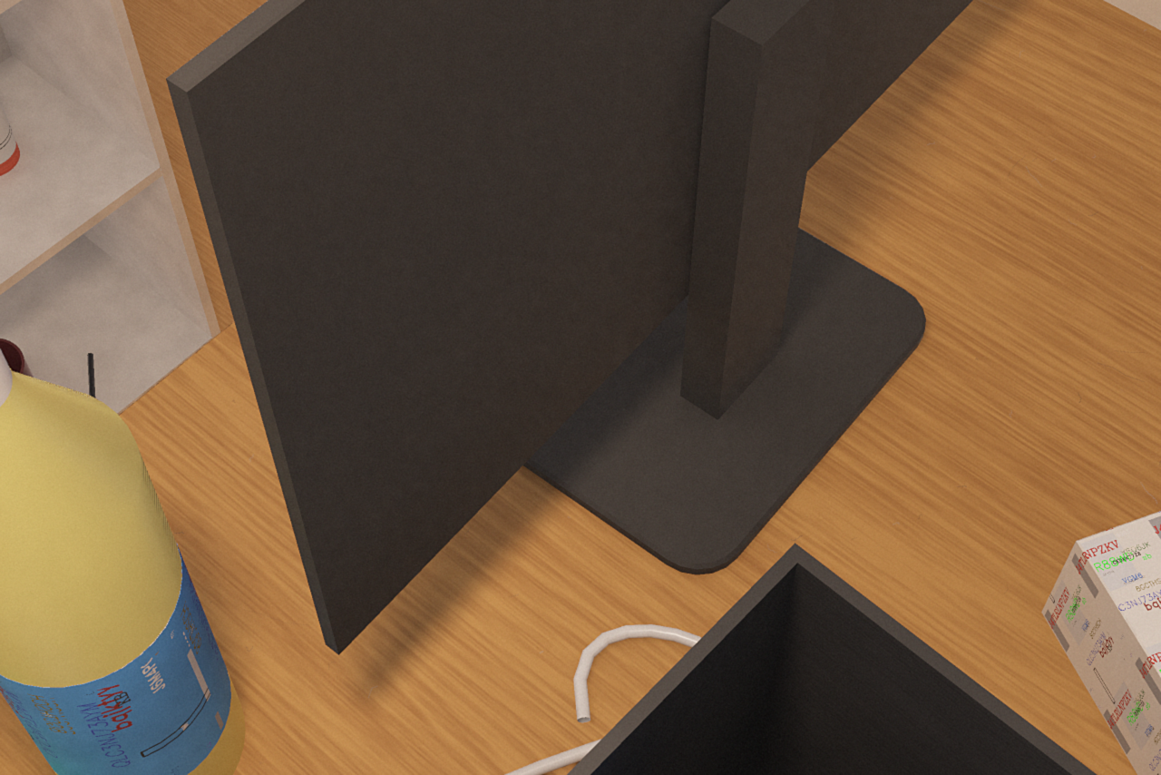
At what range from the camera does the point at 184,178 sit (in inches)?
81.53

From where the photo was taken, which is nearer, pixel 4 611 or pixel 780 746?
pixel 4 611

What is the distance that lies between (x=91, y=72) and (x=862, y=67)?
3.302 ft

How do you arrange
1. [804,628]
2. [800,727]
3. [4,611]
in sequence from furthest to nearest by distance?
1. [800,727]
2. [804,628]
3. [4,611]

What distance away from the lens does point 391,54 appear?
1.694ft

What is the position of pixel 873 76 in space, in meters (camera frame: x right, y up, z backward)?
(0.154, 0.163, -0.889)

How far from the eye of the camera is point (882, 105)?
1.040 metres

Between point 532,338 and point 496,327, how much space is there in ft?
0.124

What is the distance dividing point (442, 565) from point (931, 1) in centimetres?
39.2

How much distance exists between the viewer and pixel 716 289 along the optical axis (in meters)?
0.815

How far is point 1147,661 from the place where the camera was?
75.2cm

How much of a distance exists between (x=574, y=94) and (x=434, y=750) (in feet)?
1.107

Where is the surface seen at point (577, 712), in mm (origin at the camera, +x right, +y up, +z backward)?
(-2, -155, -809)

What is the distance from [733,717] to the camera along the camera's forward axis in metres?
0.679

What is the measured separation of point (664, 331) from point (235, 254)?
450mm

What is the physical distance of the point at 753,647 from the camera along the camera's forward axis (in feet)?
2.084

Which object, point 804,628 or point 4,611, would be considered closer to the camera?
point 4,611

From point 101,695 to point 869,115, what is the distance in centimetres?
59.2

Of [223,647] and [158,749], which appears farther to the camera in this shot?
[223,647]

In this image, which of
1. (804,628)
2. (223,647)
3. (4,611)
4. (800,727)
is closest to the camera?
(4,611)

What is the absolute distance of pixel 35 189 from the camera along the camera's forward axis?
1668mm

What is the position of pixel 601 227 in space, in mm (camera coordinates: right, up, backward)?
(9, 67, -711)

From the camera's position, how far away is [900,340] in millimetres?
927
